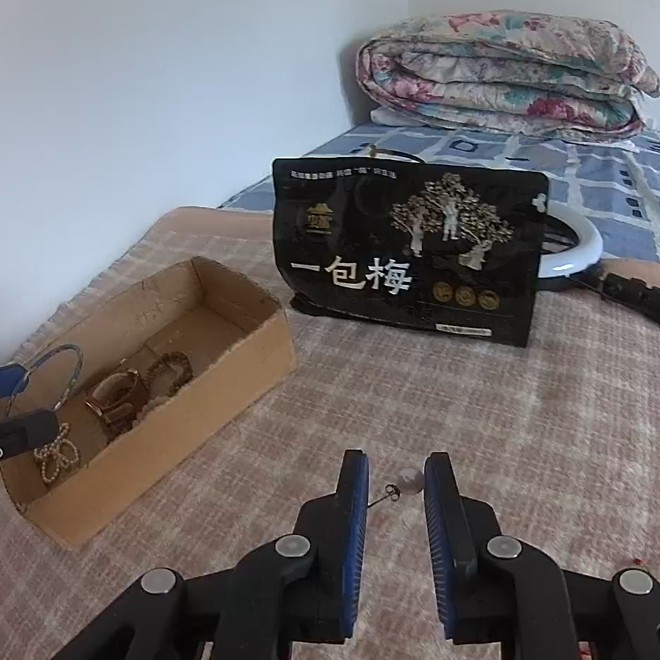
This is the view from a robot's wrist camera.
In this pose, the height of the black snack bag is 14 cm.
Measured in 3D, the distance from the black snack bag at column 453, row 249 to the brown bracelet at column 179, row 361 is 26 cm.
